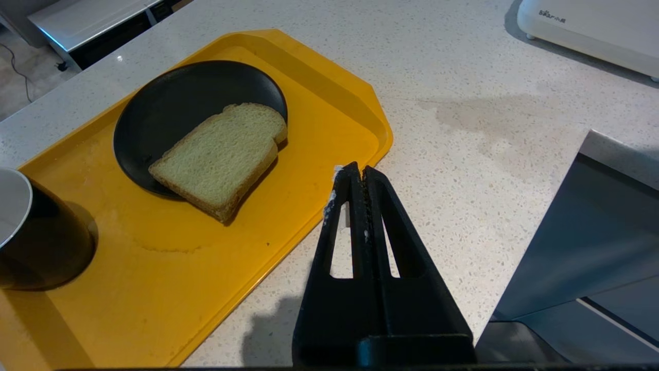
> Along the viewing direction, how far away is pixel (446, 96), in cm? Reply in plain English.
Relative to the camera, pixel (446, 96) sits at a depth of 44.0 centimeters.
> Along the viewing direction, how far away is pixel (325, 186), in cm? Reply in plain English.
Relative to the camera, pixel (325, 186) sits at a depth of 37.4 centimeters.
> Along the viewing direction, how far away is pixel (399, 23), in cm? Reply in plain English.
Relative to the camera, pixel (399, 23) sits at a depth of 51.7 centimeters.
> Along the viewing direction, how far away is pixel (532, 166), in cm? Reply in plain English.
Relative to the camera, pixel (532, 166) sits at a depth of 38.4 centimeters.
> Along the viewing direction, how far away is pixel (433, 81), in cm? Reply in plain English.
Relative to the camera, pixel (433, 81) sits at a depth of 45.4 centimeters.
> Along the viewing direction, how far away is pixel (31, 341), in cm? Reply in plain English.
Relative to the camera, pixel (31, 341) sits at a depth of 27.7 centimeters.
